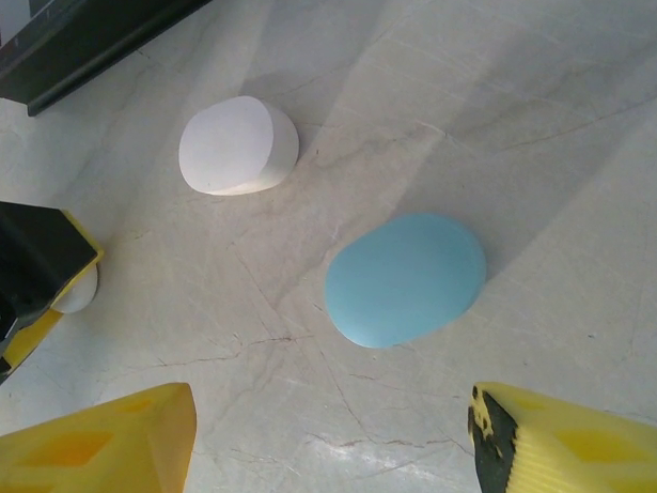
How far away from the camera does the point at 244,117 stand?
0.590ft

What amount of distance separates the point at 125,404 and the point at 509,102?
0.149m

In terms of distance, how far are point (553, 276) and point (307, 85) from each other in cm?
13.2

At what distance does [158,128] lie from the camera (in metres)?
0.249

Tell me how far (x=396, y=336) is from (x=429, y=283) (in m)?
0.022

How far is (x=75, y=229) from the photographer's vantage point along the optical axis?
0.240 m

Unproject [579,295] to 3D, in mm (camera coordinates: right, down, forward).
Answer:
(83, 16, 139)

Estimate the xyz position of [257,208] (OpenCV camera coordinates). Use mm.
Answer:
(-35, -19, 210)

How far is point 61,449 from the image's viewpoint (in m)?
0.070

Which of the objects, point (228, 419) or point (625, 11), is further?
point (228, 419)

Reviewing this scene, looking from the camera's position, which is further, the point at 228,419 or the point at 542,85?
the point at 228,419

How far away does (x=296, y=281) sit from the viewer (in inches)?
7.82

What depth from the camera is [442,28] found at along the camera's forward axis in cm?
16.1

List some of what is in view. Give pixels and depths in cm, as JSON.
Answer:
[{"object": "light blue case", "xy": [406, 278], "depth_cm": 14.3}]

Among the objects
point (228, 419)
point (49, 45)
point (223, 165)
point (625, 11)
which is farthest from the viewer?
point (49, 45)

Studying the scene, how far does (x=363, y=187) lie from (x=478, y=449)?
4.53 inches

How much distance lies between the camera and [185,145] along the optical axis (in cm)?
20.0

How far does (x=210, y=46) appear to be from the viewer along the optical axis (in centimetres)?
22.6
